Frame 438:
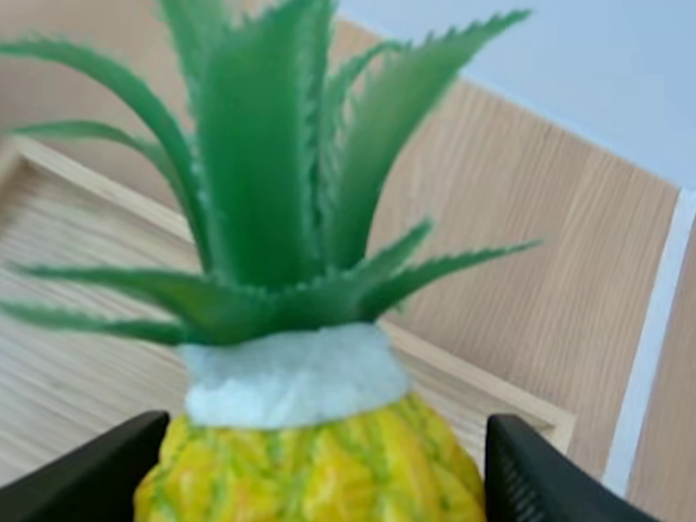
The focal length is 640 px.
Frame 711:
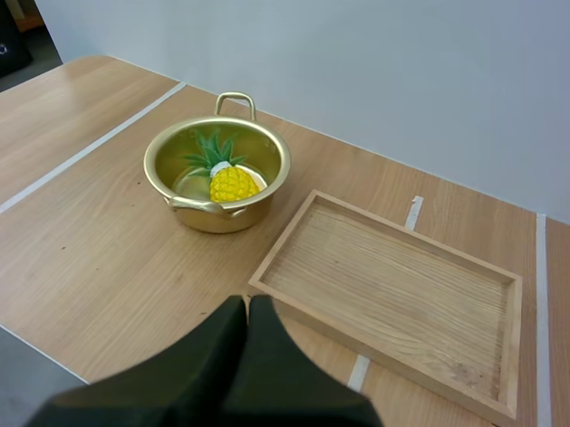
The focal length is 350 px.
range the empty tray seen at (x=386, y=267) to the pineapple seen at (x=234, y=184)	7.7 inches
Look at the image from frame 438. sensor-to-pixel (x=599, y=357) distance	11.7 inches
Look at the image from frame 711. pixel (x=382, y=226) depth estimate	16.7 inches
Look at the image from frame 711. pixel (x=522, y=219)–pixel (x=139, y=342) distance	19.7 inches
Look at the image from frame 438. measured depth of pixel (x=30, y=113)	11.9 inches
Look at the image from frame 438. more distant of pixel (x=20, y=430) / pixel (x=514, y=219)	pixel (x=514, y=219)
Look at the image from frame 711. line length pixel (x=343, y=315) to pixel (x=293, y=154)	10.4 inches
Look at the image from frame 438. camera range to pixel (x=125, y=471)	4.0 inches
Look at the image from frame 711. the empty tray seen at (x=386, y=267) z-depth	15.6 inches
